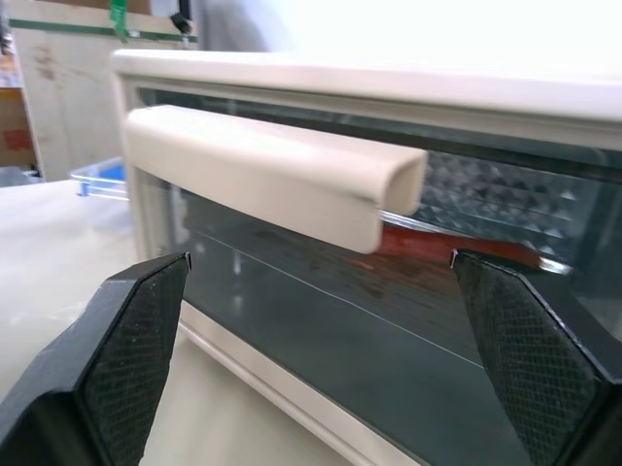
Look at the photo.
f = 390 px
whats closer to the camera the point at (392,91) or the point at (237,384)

point at (392,91)

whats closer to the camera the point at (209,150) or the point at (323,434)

point at (209,150)

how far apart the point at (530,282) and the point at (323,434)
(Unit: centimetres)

15.8

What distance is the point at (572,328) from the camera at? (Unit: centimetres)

6.1

